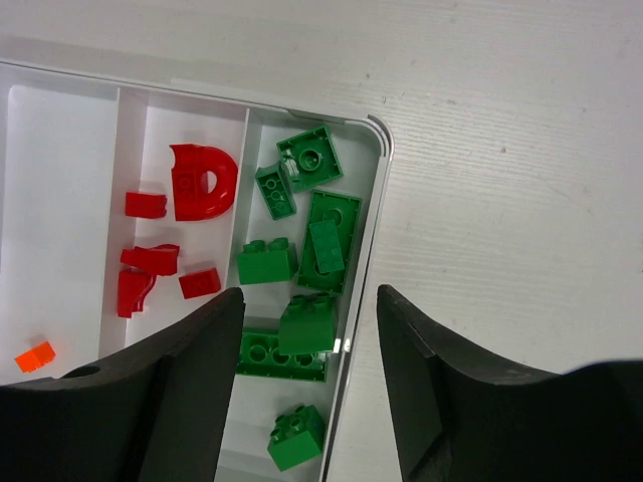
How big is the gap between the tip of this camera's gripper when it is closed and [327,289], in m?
0.11

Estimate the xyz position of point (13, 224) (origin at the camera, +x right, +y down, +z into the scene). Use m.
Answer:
(-0.225, -0.014, 0.285)

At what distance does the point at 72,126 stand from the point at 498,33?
0.29m

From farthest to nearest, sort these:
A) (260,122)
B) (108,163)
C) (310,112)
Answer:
(108,163), (260,122), (310,112)

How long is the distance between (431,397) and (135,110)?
0.25 metres

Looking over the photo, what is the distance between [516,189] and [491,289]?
0.229 ft

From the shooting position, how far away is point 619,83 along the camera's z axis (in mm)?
250

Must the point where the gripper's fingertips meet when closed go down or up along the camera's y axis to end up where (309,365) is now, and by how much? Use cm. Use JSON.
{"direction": "down", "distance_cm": 6.2}

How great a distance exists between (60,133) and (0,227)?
0.277 feet

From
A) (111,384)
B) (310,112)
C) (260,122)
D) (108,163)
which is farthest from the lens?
(108,163)

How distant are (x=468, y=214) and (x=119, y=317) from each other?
0.25 meters

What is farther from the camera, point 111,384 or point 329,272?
point 329,272

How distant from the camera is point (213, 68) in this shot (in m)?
0.27

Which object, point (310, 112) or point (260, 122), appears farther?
point (260, 122)

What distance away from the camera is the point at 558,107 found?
0.25m

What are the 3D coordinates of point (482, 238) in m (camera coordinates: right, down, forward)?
(0.108, -0.004, 0.268)

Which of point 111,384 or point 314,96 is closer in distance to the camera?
point 111,384

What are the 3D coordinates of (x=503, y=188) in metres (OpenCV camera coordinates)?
(0.120, -0.037, 0.263)

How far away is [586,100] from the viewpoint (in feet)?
0.83

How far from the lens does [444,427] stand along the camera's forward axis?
0.07 meters

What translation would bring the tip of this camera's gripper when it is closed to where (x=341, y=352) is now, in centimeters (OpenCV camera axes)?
(1.6, 4.8, 9.7)

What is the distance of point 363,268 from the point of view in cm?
22.7

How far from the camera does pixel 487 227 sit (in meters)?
0.27

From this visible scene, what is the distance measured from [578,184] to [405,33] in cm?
15.0

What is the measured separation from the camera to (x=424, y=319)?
0.10 m

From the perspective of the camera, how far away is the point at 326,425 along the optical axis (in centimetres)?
28.0

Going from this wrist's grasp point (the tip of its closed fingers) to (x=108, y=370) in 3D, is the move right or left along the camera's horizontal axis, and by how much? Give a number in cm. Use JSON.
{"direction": "left", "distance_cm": 3.5}
